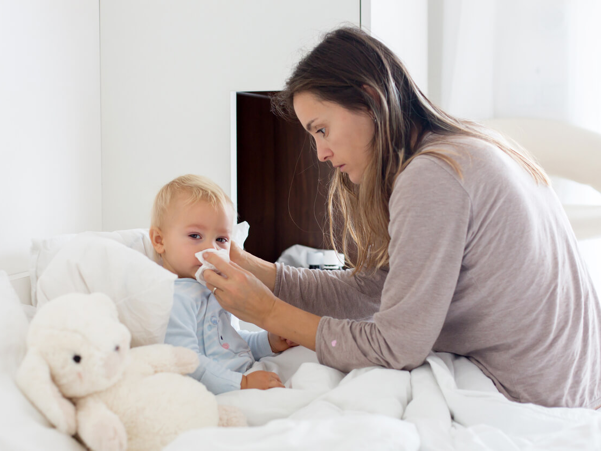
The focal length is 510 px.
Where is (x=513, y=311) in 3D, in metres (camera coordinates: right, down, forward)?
(0.38, 0.15, 0.92)

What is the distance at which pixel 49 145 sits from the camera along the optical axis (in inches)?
58.7

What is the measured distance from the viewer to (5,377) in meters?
0.64

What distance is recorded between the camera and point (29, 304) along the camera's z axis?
124 centimetres

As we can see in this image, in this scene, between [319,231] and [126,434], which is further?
[319,231]

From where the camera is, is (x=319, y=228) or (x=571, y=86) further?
(x=571, y=86)

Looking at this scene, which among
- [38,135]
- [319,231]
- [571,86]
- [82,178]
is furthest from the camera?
[571,86]

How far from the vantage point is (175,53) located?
1923 millimetres

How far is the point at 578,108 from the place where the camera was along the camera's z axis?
8.53 feet

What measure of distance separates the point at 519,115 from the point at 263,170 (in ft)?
4.86

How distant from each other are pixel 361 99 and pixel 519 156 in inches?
13.9

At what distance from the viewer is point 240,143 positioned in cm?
200

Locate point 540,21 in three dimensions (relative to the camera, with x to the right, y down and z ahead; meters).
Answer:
(1.23, -1.05, 2.64)

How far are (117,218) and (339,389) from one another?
1384mm

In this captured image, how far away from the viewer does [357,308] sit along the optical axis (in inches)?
51.8

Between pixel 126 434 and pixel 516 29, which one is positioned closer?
pixel 126 434

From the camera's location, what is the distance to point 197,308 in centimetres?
108

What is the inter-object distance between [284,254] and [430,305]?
133 centimetres

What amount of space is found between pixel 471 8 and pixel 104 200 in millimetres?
2117

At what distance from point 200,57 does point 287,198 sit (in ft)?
2.21

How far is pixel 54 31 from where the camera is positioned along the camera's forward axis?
4.97ft

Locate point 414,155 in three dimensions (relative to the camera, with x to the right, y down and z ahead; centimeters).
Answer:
(22, -14, 99)

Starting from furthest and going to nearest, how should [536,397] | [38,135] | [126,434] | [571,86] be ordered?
[571,86], [38,135], [536,397], [126,434]
